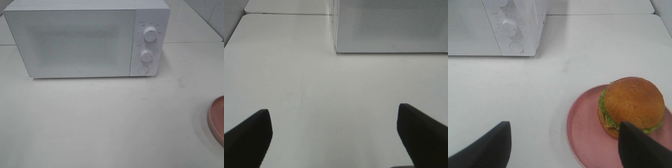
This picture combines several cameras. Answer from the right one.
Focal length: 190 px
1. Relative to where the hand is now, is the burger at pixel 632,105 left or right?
right
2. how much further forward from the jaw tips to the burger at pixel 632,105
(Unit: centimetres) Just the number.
16.9
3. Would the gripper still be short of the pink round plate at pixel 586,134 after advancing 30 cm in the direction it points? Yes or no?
No.
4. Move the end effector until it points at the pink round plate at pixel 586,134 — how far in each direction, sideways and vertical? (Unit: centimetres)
right by 4.6 and down by 15.1
